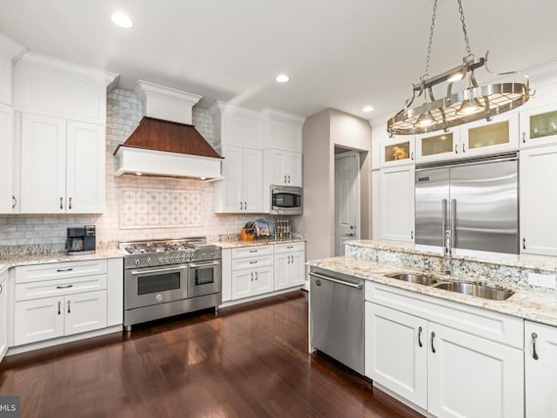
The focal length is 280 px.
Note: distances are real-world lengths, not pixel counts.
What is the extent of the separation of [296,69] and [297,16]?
2.99ft

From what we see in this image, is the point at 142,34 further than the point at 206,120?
No

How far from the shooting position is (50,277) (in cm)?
272

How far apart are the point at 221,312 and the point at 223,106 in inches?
118

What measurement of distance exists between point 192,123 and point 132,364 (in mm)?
3256

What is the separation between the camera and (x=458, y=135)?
4.08 m

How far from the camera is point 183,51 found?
2.88 m

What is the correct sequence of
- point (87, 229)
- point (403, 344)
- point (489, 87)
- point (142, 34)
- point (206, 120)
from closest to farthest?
1. point (489, 87)
2. point (403, 344)
3. point (142, 34)
4. point (87, 229)
5. point (206, 120)

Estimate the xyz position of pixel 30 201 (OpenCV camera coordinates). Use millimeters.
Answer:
(-2574, -81, 2824)

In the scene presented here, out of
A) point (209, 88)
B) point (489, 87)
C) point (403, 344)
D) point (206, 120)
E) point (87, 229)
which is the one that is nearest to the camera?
point (489, 87)

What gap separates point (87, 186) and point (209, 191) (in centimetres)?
173

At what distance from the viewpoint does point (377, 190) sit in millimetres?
5119

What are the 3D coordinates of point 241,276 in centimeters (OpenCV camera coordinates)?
(-56, 99, 414)

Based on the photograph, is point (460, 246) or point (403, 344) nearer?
point (403, 344)

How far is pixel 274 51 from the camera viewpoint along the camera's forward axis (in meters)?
2.93

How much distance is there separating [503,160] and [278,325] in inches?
137

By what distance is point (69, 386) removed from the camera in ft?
7.12

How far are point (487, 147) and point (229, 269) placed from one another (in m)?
3.80

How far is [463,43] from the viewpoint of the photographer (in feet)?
9.31

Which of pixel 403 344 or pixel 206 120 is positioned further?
pixel 206 120

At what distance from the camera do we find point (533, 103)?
351 centimetres

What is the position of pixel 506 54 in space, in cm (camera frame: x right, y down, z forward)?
(238, -162, 310)

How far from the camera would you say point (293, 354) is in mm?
2754
